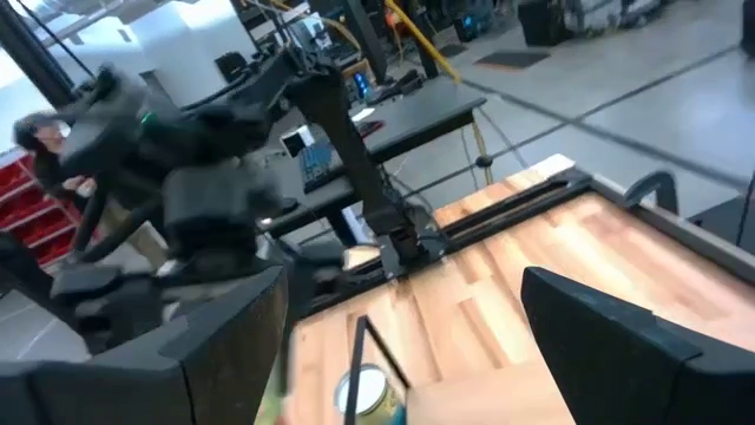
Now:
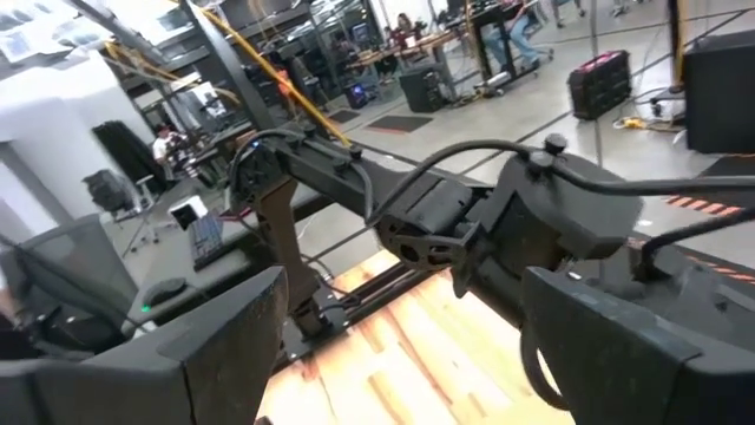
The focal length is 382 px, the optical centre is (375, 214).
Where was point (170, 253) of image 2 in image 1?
[283, 175]
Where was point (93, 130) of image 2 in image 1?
[216, 61]
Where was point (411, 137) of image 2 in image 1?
[522, 74]
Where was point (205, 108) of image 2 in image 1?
[314, 39]
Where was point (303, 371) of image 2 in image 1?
[398, 289]
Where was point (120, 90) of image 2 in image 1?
[239, 21]
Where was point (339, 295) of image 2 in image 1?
[434, 228]
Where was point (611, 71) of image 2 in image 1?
out of view
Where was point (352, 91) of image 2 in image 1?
[462, 22]
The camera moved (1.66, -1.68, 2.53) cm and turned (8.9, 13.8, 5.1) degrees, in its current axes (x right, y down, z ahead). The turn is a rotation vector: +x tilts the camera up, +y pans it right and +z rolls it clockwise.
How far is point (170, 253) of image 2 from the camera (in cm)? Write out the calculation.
Same point in image 1: (283, 175)
Lens distortion: small
Corrected for the turn = (283, 175) rotated by (-8.9, -13.8, -5.1) degrees = (177, 247)
Parallax in x = 177 - 170 = 7 px, too small to triangulate
Depth: about 132.2 cm
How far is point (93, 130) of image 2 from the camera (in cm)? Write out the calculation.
Same point in image 1: (216, 61)
Lens distortion: small
Corrected for the turn = (216, 61) rotated by (-8.9, -13.8, -5.1) degrees = (93, 130)
Parallax in x = 93 - 93 = 0 px, too small to triangulate
Depth: about 433.9 cm
